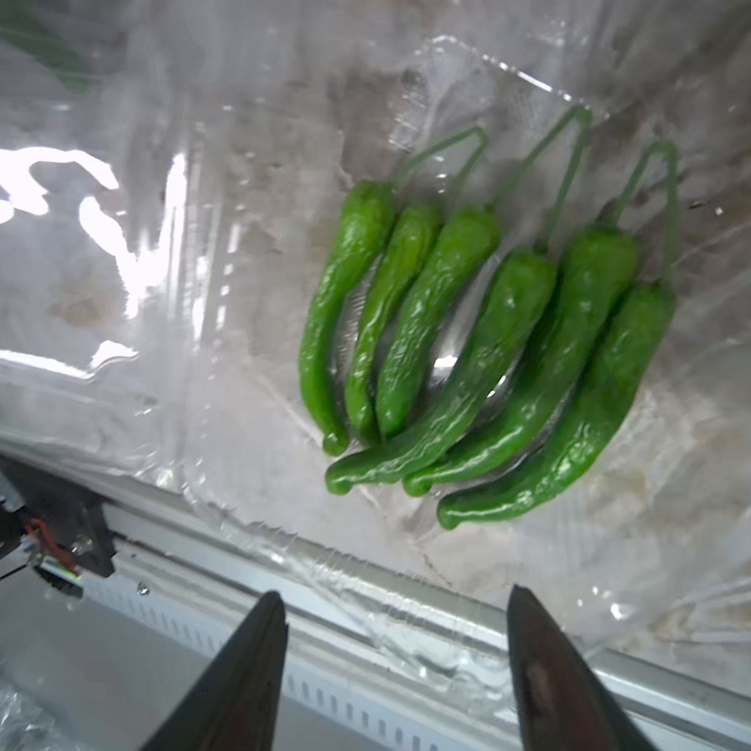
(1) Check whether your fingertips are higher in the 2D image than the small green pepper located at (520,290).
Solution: Nope.
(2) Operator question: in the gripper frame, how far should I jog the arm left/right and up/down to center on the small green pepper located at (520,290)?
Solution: Right by 3.3 cm and up by 5.5 cm.
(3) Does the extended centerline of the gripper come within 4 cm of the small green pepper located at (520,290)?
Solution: Nope.
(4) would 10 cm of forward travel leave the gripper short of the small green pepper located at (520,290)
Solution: Nope.
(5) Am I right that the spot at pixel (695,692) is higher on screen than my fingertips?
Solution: Nope.
